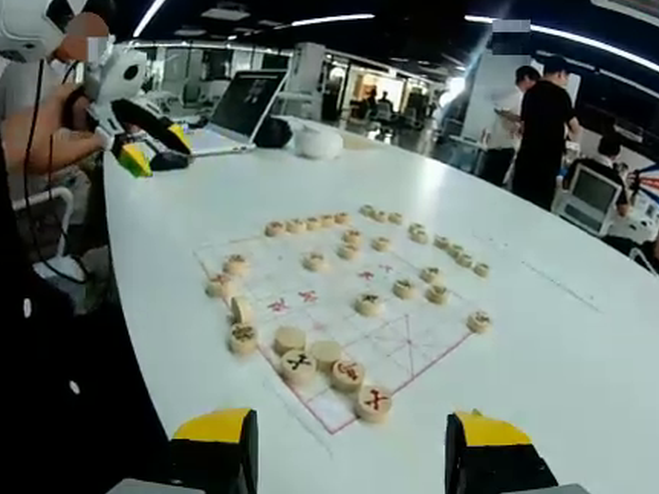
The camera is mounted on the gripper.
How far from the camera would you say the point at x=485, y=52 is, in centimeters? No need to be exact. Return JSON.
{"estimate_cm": 391}
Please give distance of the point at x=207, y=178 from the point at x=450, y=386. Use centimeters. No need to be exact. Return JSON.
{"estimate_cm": 59}
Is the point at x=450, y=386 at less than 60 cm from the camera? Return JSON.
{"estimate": true}
